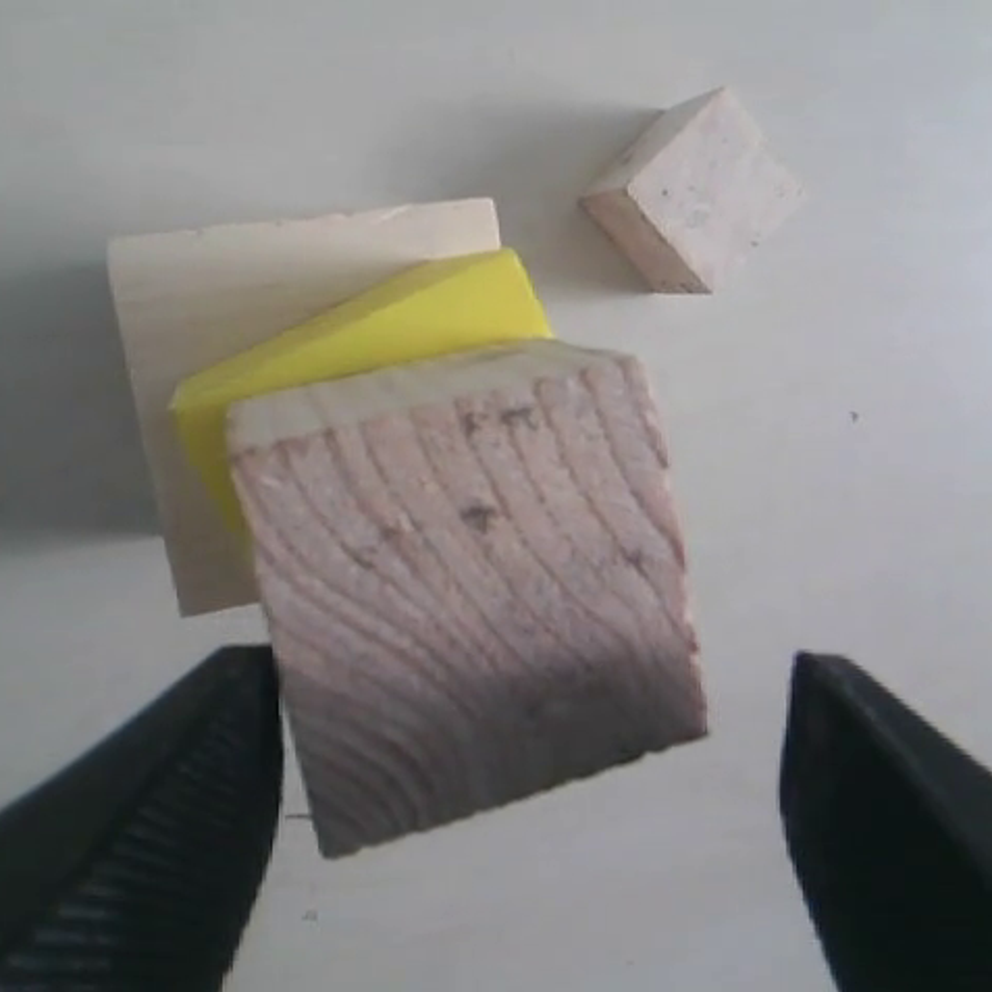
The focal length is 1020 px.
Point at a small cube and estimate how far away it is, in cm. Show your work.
Pixel: (697, 192)
Edge pixels: (630, 260), (759, 131)
Size in pixels = √((759 - 630)² + (260 - 131)²) = 182 px
Physical size ≈ 5.1 cm
Distance from the camera = focal length × physical size / size in pixels = 1020 × 5.1 / 182 = 28.6 cm
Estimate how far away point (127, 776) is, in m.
0.09
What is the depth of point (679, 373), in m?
0.32
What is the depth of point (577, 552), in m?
0.12
